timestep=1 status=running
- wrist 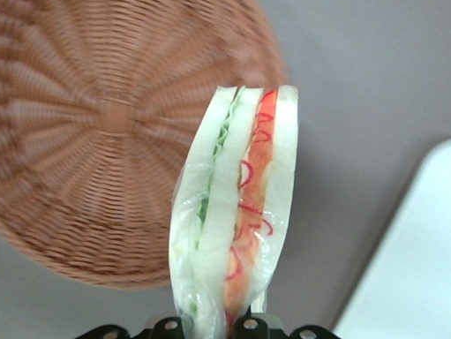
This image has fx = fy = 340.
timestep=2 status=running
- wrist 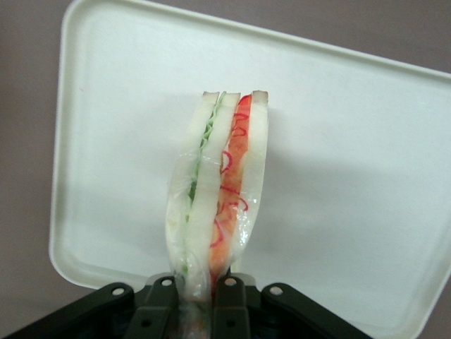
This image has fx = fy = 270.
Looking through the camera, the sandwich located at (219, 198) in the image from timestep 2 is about 143 mm away.
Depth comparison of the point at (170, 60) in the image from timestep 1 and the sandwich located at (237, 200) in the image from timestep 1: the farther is the point at (170, 60) in the image from timestep 1.
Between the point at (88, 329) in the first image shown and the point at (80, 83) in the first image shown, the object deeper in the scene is the point at (88, 329) in the first image shown.
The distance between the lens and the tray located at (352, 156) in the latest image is 241 mm.
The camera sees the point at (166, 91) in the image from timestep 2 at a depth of 234 mm.
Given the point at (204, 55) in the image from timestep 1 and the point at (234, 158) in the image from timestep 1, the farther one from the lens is the point at (204, 55) in the image from timestep 1.
